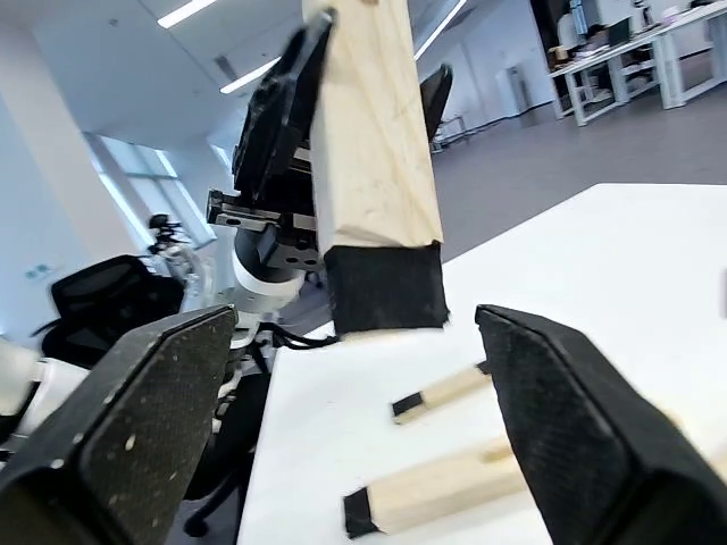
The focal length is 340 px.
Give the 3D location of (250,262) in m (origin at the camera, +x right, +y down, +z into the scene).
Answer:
(-0.079, -0.023, 0.250)

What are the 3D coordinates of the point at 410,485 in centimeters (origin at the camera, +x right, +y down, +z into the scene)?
(4.1, 15.0, 27.1)

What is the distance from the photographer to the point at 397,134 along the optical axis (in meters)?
0.138

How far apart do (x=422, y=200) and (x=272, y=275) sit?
15.4 centimetres

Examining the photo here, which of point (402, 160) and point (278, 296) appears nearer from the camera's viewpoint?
point (402, 160)

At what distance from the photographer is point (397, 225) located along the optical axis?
0.426 ft

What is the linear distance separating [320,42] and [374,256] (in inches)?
3.38

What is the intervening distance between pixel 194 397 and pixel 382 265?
7.5 cm

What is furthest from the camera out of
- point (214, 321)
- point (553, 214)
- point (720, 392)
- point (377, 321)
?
point (553, 214)

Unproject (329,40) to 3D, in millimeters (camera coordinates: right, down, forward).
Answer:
(-11, -101, 138)

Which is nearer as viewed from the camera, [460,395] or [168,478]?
[168,478]

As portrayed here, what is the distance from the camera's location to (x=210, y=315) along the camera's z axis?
0.085 metres

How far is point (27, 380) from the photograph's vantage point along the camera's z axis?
26.3 centimetres

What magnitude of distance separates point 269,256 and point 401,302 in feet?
0.338

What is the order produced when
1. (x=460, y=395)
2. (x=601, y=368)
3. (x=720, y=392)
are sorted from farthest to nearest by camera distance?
(x=460, y=395) → (x=720, y=392) → (x=601, y=368)

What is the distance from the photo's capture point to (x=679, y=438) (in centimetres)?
4.9

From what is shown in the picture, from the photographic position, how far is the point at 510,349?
0.264 feet

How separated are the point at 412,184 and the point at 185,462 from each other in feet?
0.379

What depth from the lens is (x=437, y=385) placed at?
0.368 metres

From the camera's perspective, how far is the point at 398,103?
0.141 metres

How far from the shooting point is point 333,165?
0.129 metres

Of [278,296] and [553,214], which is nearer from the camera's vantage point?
[278,296]

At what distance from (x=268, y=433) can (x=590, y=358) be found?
48.0cm
